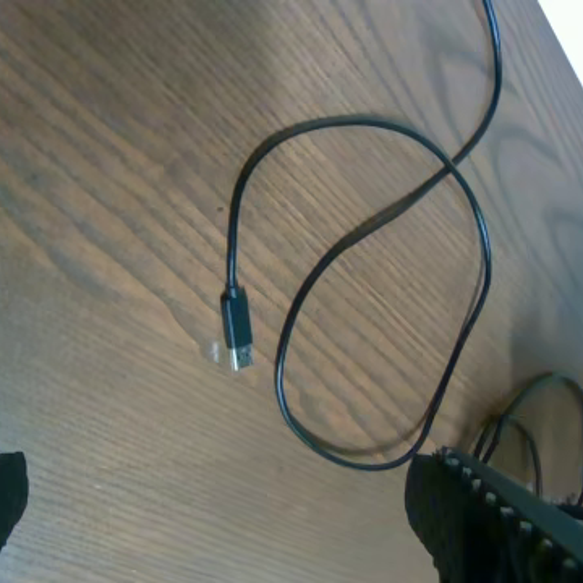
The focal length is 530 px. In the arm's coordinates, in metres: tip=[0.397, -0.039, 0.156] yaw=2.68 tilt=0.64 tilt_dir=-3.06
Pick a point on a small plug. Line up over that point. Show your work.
Small plug: at (235, 298)
Where the gripper would land: (17, 320)
Error right in the picture ~ 0.112 m
Error up in the picture ~ 0.002 m
Picture right, in the arm's axes = (cos(yaw), sin(yaw)) = (cos(2.68), sin(2.68)) = (-0.895, 0.445)
Picture up, in the arm's axes = (-sin(yaw), cos(yaw)) = (-0.445, -0.895)
Move = error right * picture right + error up * picture up = 0.112 * (-0.895, 0.445) + 0.002 * (-0.445, -0.895) = (-0.101, 0.048) m
Goal = tip + move = (0.397, -0.039) + (-0.101, 0.048) = (0.296, 0.009) m
Length of the move = sqrt((-0.101)**2 + 0.048**2) = 0.112 m
Already lined up (within 0.02 m)? 0.112 >= 0.02, so no
